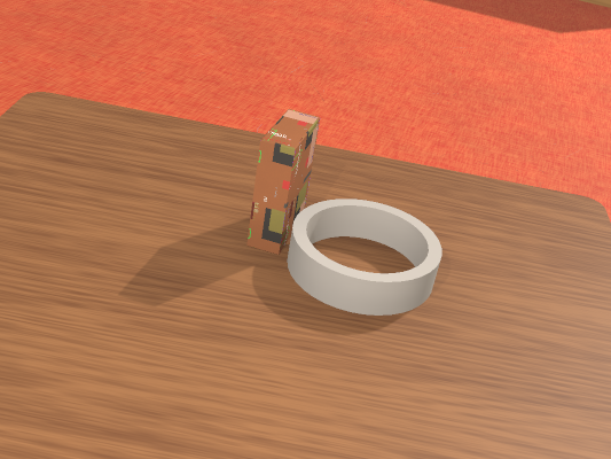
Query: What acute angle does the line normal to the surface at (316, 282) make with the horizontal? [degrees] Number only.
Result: 0
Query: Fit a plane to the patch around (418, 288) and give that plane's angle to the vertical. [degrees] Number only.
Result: 0
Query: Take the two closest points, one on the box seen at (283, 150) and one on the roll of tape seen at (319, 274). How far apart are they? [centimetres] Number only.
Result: 0.4
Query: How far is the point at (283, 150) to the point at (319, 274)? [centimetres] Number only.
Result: 7.5
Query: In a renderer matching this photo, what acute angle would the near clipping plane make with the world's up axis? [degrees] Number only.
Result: 31
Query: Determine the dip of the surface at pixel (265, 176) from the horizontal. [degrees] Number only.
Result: 90
